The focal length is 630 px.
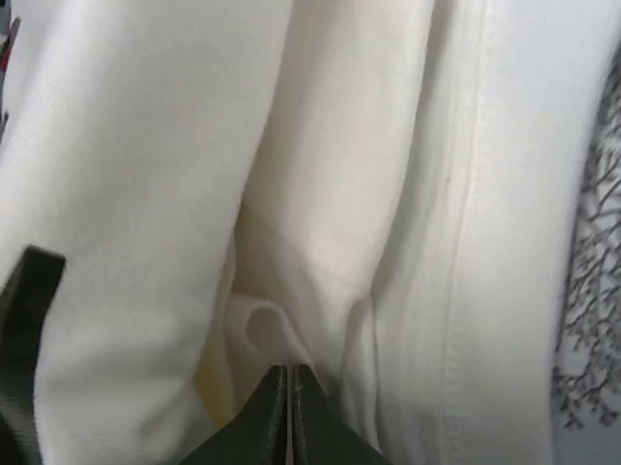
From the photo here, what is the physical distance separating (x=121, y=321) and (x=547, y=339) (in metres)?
0.067

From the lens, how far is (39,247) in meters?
0.085

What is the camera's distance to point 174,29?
0.092m

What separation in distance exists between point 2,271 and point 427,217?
0.227ft

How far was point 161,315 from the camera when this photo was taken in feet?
0.332

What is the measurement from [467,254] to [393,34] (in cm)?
3.9

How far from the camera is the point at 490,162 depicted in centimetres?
10.5

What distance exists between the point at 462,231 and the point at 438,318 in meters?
0.016

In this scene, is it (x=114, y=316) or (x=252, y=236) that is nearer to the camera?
(x=114, y=316)

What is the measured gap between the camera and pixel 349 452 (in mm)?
89

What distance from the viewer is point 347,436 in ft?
0.314

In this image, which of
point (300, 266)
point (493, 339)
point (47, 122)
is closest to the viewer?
point (47, 122)

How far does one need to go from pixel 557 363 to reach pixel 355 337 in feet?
0.130

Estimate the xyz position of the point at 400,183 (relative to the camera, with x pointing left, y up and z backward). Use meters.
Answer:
(-0.015, 0.008, -0.111)

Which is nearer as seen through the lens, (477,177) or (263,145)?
(477,177)

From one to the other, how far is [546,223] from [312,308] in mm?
49

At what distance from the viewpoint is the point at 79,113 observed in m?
0.085

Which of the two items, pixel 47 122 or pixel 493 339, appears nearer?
pixel 47 122

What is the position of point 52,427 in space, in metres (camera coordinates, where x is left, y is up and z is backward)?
(0.038, -0.029, -0.090)

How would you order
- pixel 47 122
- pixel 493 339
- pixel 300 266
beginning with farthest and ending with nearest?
pixel 300 266 → pixel 493 339 → pixel 47 122

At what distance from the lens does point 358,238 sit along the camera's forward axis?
4.61 inches

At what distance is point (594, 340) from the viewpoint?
93 millimetres

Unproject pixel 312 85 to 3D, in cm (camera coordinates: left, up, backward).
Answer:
(0.0, 2.7, -11.9)
